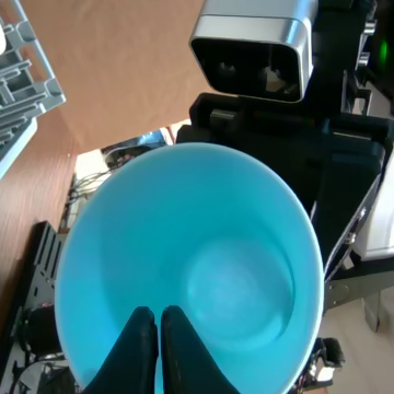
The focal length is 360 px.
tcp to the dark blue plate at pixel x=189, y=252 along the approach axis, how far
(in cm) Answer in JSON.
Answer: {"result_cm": 3.8}
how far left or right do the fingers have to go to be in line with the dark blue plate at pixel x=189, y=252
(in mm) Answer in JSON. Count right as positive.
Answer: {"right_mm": 12}
